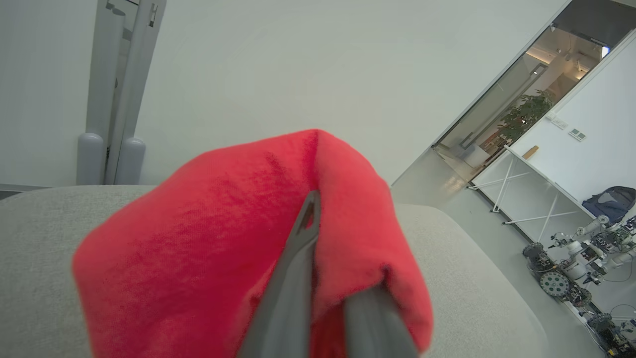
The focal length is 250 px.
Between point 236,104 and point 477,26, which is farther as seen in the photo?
point 477,26

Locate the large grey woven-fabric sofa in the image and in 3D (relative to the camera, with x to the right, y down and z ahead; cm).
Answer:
(472, 278), at (36.8, 23.9, 57.2)

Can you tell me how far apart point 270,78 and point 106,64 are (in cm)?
28.8

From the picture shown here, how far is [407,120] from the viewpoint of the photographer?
82.2cm

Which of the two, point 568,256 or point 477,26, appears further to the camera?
point 568,256

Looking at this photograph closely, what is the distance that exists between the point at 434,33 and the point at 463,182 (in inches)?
145.50

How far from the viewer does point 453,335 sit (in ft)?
1.270

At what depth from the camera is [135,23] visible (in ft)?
1.241

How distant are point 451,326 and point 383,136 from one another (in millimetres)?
588

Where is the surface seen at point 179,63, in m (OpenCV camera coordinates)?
(-0.255, -0.211, 0.444)

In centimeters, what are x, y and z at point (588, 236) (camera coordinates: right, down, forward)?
(262.3, 56.6, 223.7)

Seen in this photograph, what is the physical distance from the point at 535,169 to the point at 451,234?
10.846ft

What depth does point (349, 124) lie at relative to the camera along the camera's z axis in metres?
0.726

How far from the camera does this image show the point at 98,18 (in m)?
0.350

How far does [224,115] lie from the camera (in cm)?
55.3

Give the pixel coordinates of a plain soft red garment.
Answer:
(209, 248)

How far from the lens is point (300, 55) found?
20.56 inches

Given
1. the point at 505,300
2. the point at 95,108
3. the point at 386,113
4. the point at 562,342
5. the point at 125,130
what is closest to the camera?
the point at 95,108

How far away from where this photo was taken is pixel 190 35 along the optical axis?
1.372ft
